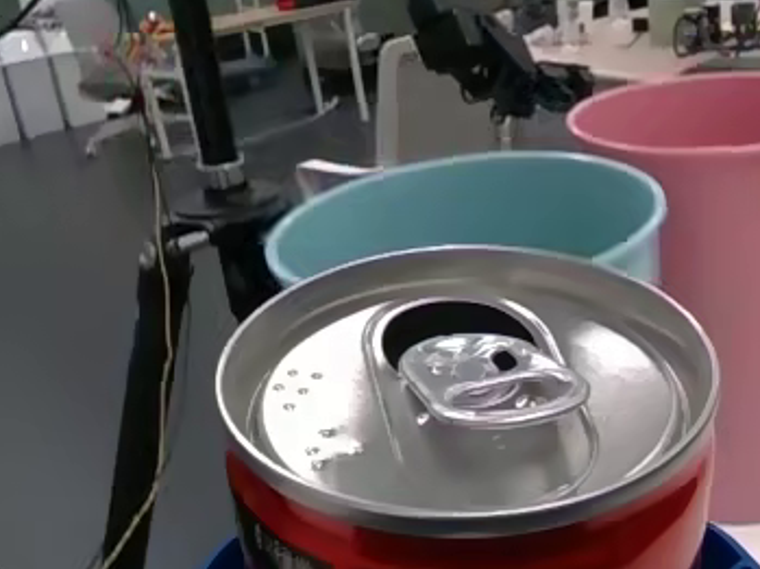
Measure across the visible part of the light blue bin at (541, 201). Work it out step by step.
Actual span ≈ 16.3 cm
Edges: (283, 219), (662, 217)
Span in pixels = sqrt((662 - 283)^2 + (219 - 217)^2) = 379 px
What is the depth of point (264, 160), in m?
4.60
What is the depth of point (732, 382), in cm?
44.1
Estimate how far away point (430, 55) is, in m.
0.68
